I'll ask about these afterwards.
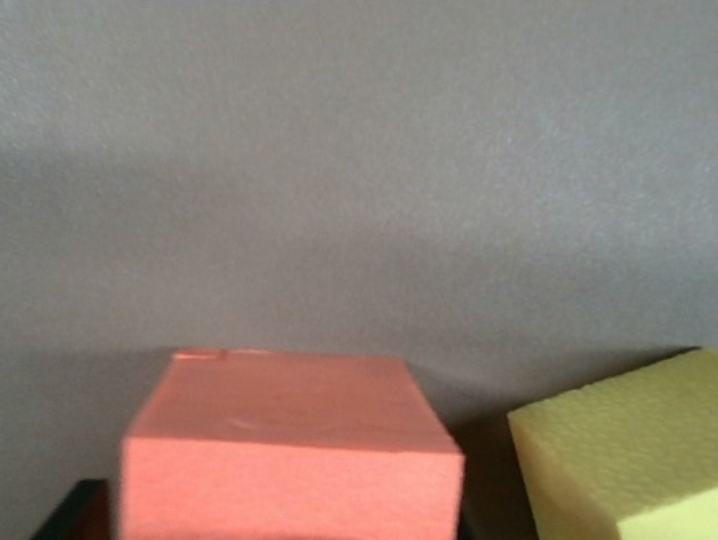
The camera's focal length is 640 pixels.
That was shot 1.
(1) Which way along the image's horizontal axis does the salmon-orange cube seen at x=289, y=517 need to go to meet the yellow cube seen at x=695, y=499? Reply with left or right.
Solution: Right
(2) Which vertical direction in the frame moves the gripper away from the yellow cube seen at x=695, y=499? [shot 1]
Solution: Down
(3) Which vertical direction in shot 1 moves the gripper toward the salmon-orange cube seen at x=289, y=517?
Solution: Up
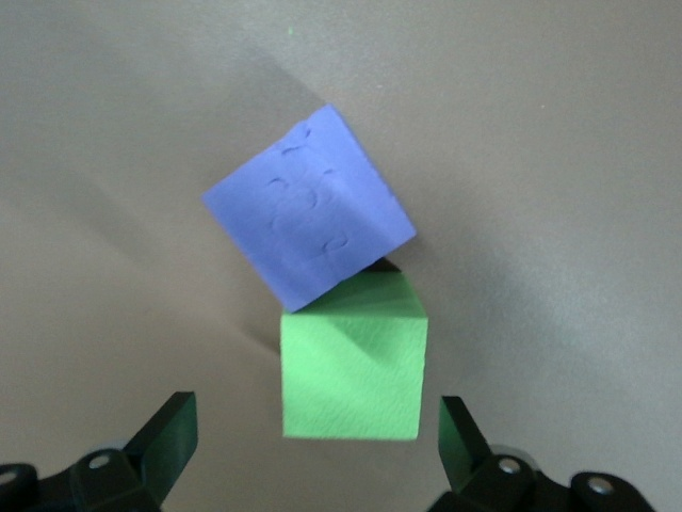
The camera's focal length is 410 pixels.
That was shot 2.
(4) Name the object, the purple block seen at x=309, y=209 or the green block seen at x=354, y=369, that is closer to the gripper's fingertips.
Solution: The green block
